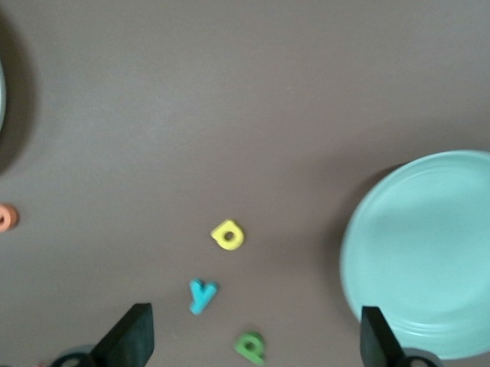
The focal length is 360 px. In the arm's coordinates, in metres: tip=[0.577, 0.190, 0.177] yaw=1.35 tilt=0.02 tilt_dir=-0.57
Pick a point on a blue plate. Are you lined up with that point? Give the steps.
Blue plate: pixel (452, 245)
Where the gripper would land: (271, 222)
Gap right in the picture ≈ 0.173 m
Gap up in the picture ≈ -0.024 m
Picture right, in the arm's axes = (cos(yaw), sin(yaw)) = (cos(1.35), sin(1.35)) = (0.219, 0.976)
Picture up, in the arm's axes = (-sin(yaw), cos(yaw)) = (-0.976, 0.219)
Move = gap right · picture right + gap up · picture up = 0.173 · (0.219, 0.976) + (-0.024) · (-0.976, 0.219) = (0.061, 0.164) m
Target = tip + move = (0.577, 0.190) + (0.061, 0.164) = (0.638, 0.354) m
Length of the move = √(0.061² + 0.164²) = 0.175 m
Lined up (within 0.02 m)? 0.175 ≥ 0.02, so no
